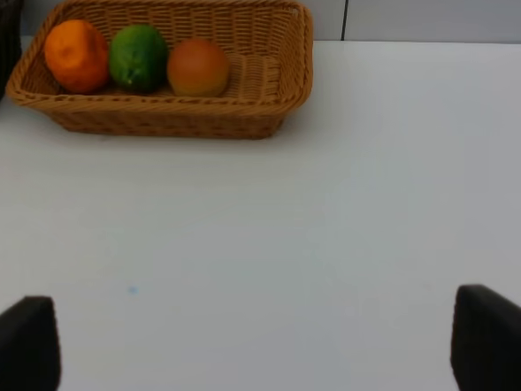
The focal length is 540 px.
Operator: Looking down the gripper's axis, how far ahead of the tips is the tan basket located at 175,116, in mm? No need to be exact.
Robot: About 398mm.
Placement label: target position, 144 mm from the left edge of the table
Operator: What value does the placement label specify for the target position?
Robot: 144 mm
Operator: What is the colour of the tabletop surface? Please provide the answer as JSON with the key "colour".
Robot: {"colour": "white"}
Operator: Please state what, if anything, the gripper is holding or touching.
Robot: The gripper does not appear to be holding or touching anything.
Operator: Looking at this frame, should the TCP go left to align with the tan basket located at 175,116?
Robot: Yes.
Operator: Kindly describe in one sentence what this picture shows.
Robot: A brown woven basket containing three rounded, fruit-like items sits at the far side of a white surface, with dark gripper fingers visible at the lower corners.
